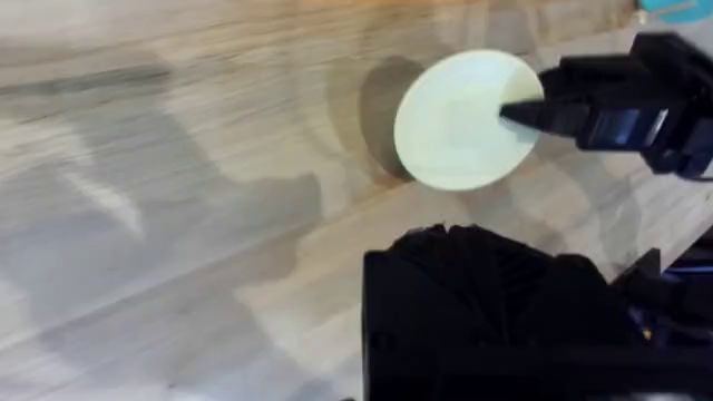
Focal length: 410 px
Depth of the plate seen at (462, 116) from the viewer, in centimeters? Approximately 30.2 centimeters.
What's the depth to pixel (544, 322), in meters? Approximately 0.135 meters.
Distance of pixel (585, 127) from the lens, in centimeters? Approximately 29.0 centimeters.
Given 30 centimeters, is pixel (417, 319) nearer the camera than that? Yes.
